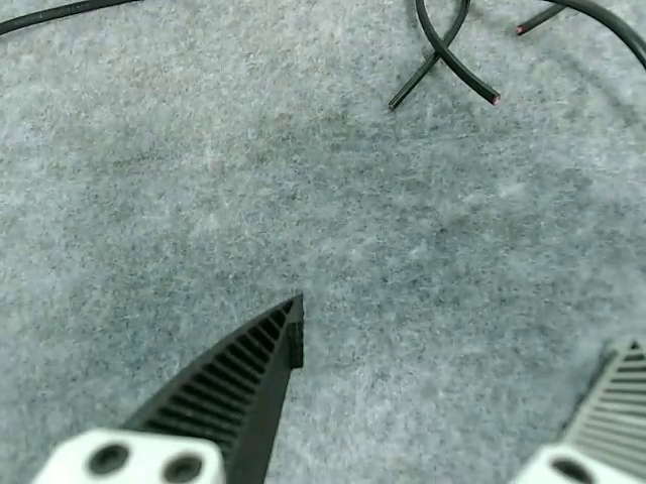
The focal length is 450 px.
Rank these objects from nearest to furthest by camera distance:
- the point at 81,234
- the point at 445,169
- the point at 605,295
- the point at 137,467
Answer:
the point at 137,467, the point at 605,295, the point at 445,169, the point at 81,234

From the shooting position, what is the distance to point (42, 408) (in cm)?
19.0

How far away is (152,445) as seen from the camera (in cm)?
7.4

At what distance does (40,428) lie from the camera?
188 mm

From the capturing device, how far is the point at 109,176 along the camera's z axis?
0.212 m

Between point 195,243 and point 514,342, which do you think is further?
point 195,243

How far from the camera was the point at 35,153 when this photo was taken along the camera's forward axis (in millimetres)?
224

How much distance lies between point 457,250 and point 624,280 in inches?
2.19

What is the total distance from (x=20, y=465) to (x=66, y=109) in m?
0.163

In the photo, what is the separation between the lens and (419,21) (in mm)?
195

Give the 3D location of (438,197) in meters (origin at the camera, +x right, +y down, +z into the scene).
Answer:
(0.045, -0.018, 0.176)

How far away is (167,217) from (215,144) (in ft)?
0.127

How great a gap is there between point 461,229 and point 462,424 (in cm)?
6.9

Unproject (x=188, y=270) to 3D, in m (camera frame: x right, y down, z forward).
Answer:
(-0.056, 0.012, 0.191)

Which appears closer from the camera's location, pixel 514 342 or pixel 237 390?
pixel 237 390

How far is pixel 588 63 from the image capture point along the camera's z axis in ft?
0.584

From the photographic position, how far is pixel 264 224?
18.9cm

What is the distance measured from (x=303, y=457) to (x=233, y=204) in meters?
0.103

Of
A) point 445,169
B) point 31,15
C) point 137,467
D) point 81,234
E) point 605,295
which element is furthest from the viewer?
point 31,15

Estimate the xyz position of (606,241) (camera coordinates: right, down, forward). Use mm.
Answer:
(100, 0, 161)

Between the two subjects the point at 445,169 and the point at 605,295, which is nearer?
the point at 605,295

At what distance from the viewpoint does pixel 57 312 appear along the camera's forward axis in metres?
0.200

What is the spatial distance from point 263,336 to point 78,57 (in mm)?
201
